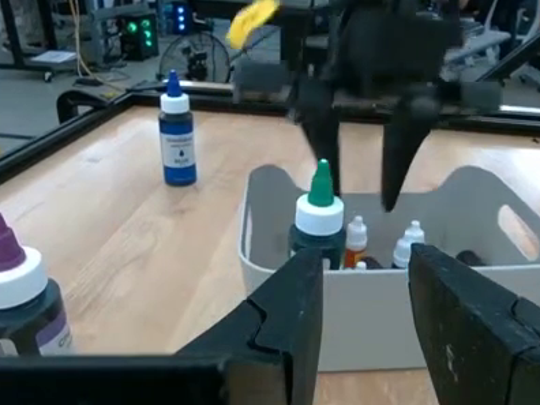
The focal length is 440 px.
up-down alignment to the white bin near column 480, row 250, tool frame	10.9 centimetres down.
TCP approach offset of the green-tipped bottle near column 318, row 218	12.3 centimetres.
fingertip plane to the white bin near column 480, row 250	19.9 centimetres.
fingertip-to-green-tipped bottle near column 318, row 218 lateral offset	1.2 centimetres left.
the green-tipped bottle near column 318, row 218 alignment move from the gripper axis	1.2 centimetres left, 4.8 centimetres down.
